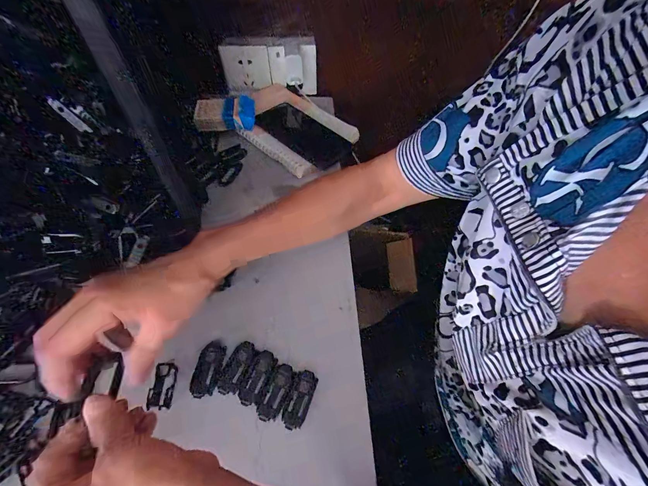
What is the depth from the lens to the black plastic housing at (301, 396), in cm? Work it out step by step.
Edge pixels: (310, 371), (288, 429)
Actual size across the view ≈ 6.1 cm
Size in the image = sqrt((310 - 288)^2 + (429 - 371)^2) = 62 px
Focal length ≈ 290 px
Distance = focal length * actual size / size in the image = 290 * 6.1 / 62 = 28.5 cm
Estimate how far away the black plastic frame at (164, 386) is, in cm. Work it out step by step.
Edge pixels: (168, 361), (157, 410)
Actual size across the view ≈ 4.7 cm
Size in the image = sqrt((168 - 157)^2 + (410 - 361)^2) = 50 px
Distance = focal length * actual size / size in the image = 290 * 4.7 / 50 = 27.3 cm
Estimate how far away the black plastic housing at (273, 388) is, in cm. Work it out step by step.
Edge pixels: (288, 365), (263, 420)
Actual size across the view ≈ 6.1 cm
Size in the image = sqrt((288 - 263)^2 + (420 - 365)^2) = 60 px
Distance = focal length * actual size / size in the image = 290 * 6.1 / 60 = 29.5 cm
